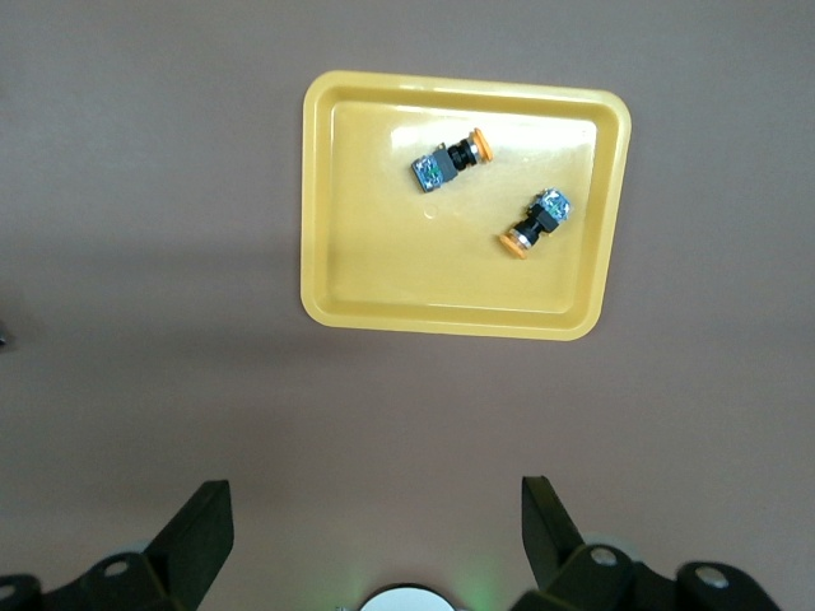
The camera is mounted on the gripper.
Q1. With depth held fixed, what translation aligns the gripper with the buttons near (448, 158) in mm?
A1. 54 mm to the right, 172 mm up.

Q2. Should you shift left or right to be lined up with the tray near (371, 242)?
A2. Left.

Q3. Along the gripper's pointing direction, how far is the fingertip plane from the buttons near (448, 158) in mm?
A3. 364 mm.

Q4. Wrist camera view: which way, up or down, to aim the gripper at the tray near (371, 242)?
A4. Up.

